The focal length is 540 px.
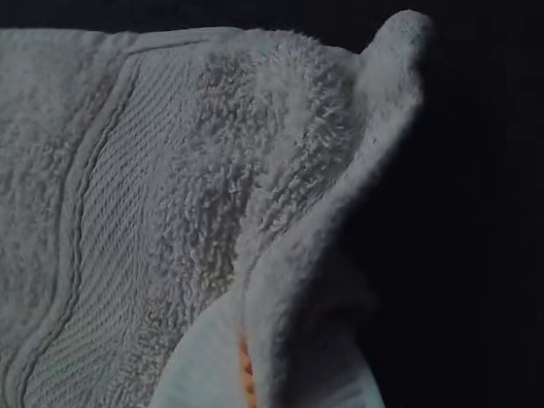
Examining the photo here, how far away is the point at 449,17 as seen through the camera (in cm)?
12.4

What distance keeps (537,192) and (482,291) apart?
0.03 meters

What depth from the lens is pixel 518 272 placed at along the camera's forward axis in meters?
0.11

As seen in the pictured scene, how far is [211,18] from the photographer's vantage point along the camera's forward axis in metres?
0.14

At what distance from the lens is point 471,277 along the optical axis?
11.0cm

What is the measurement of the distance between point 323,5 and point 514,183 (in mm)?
68

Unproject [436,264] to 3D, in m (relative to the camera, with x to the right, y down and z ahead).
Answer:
(0.037, 0.013, 0.113)

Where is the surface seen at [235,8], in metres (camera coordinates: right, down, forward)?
(-0.010, -0.055, 0.142)

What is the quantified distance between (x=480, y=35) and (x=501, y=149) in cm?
3.1

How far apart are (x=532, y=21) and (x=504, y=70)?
0.062 ft

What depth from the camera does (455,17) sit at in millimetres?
124

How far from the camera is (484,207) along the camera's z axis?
0.11 m

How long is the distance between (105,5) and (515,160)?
132mm

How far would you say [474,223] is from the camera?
113 millimetres

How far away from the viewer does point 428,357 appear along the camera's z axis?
4.31 inches

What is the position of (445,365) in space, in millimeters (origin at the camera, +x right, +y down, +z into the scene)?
(38, 36, 108)

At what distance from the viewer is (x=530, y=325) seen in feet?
0.34

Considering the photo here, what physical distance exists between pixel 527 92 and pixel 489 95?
1.0 centimetres
